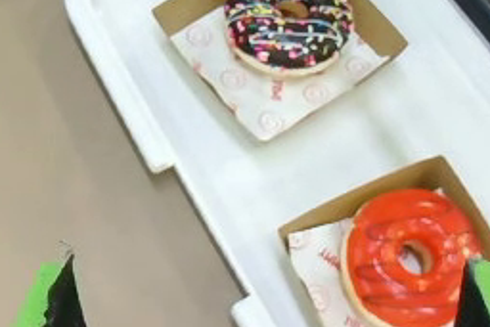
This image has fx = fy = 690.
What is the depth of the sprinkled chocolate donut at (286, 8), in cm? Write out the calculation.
Actual size: about 9.1 cm
Edge pixels: (226, 18), (353, 18)
Size in pixels = 353 - 226 = 127 px
Distance = focal length * actual size / size in pixels = 690 * 9.1 / 127 = 49.4 cm
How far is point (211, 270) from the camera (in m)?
0.434
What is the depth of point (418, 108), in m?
0.508
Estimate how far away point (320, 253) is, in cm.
42.1
